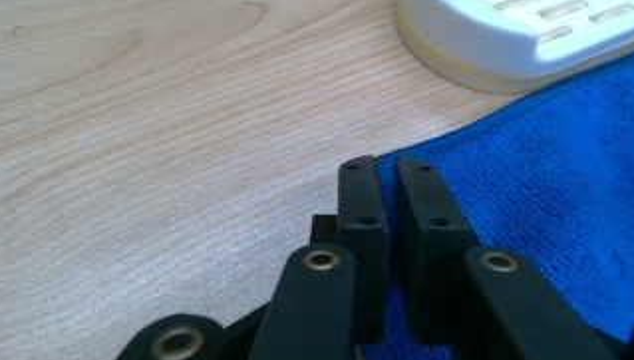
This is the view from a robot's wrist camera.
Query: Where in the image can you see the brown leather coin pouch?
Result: brown leather coin pouch not found
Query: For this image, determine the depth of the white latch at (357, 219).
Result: not in view
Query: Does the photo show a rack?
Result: yes
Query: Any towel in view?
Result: yes
